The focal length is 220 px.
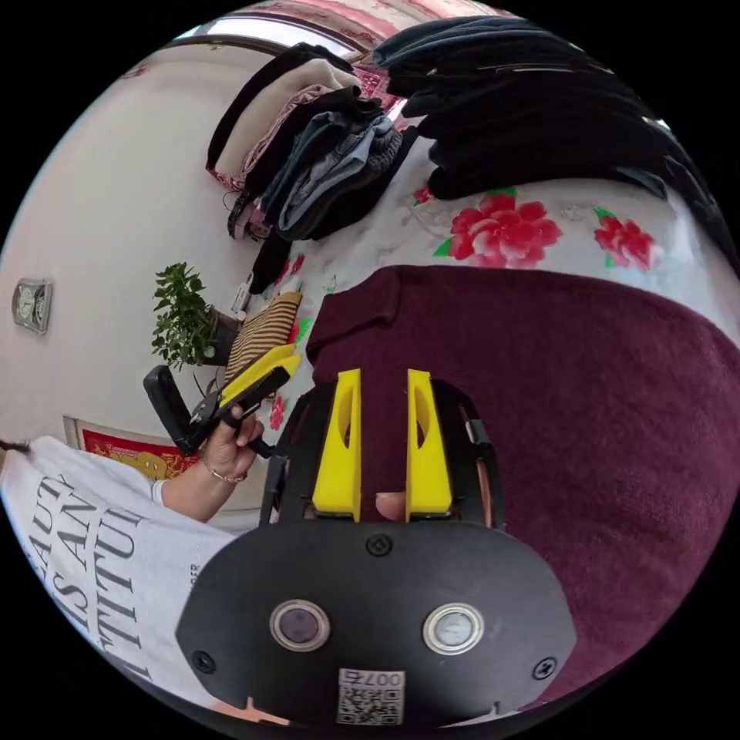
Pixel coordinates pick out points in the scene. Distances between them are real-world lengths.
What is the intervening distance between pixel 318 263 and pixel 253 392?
393 mm

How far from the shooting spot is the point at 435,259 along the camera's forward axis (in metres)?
0.243

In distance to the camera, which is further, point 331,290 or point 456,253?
point 331,290

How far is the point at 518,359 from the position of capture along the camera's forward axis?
154 millimetres

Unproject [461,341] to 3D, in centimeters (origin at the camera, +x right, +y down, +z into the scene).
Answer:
(8.5, -3.4, 19.3)

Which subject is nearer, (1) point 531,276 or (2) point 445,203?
(1) point 531,276

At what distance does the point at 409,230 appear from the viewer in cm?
28.4

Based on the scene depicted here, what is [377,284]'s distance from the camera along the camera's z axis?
28.0 centimetres

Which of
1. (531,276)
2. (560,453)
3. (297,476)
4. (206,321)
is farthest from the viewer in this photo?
(206,321)

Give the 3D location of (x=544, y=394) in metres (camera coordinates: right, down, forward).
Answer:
(0.131, 0.012, 0.134)

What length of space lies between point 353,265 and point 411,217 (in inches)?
5.23

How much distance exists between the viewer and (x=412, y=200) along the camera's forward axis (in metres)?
0.294

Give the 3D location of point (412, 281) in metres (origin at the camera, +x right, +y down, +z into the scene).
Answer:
(0.050, -0.116, 0.244)

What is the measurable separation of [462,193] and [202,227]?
3.944 feet

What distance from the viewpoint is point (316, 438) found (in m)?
0.081

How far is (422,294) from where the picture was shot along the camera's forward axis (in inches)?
9.14

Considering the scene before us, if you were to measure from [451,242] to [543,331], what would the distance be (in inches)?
6.46

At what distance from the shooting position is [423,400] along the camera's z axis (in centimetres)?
9.7

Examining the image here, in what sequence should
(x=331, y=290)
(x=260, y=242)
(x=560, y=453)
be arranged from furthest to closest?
(x=260, y=242) > (x=331, y=290) > (x=560, y=453)

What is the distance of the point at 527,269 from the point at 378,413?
0.723ft

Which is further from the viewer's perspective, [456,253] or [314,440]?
[456,253]

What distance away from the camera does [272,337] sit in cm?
45.8

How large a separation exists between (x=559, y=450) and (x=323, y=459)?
160mm
